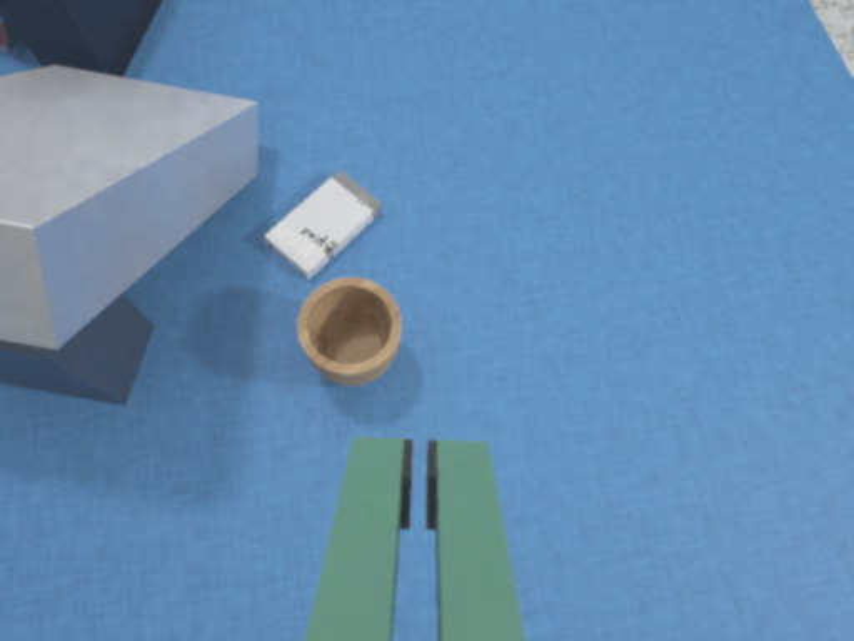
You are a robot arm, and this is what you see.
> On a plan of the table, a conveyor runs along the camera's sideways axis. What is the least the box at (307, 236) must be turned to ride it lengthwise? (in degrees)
50 deg
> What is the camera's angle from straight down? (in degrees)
22 deg
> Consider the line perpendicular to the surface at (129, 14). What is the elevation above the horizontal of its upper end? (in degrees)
0 deg
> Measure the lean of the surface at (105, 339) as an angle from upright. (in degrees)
0 deg
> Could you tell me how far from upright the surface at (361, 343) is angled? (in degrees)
90 deg
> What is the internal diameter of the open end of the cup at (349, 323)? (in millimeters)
39 mm
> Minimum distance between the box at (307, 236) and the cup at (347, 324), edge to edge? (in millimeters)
29 mm
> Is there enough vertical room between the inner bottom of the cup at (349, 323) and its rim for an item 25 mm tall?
yes
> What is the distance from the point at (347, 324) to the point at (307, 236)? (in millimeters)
56 mm
